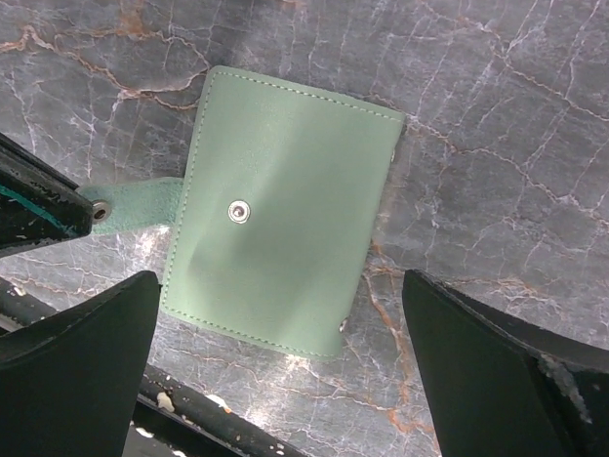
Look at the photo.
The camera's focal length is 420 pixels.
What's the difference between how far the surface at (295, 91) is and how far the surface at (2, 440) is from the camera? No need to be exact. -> Close to 10 cm.
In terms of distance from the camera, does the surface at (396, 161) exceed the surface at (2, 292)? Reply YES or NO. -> NO
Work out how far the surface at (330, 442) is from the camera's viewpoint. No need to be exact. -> Close to 20 cm.
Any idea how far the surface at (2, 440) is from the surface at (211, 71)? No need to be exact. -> About 14 cm, straight-line.
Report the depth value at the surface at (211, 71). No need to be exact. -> Maybe 16 cm.
